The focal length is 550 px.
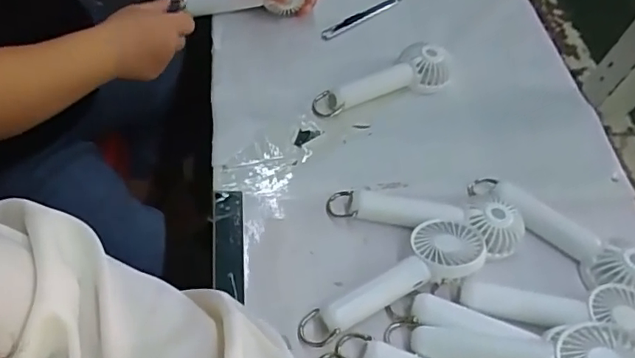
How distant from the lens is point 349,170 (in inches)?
20.85

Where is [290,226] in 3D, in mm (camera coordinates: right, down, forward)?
(-25, 43, 487)

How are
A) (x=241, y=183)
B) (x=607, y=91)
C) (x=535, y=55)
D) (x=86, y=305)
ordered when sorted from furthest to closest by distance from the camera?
(x=535, y=55) → (x=607, y=91) → (x=241, y=183) → (x=86, y=305)

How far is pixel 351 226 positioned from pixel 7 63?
31.9cm

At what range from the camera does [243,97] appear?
0.576 meters

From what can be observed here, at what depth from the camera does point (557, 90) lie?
0.662 meters

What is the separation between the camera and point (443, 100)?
616 mm

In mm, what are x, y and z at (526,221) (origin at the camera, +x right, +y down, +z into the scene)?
(182, 39, 519)

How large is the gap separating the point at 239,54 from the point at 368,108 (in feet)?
0.491

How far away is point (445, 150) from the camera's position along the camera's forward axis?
568 mm

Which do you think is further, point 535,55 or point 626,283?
point 535,55

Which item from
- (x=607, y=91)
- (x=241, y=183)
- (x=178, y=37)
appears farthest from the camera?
(x=607, y=91)

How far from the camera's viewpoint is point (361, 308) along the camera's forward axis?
1.405 ft

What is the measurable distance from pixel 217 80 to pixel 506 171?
0.306 m

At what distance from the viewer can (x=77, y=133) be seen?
740 millimetres

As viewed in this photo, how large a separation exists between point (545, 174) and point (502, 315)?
0.182m

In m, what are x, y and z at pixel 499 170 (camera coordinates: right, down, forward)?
(0.176, -0.008, 0.576)

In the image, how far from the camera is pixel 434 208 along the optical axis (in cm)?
49.8

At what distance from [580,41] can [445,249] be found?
42.0cm

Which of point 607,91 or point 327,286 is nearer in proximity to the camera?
point 327,286

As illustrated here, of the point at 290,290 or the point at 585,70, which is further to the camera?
the point at 585,70

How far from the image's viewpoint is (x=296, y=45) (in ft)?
2.088

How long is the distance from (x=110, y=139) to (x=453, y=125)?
52.8 centimetres
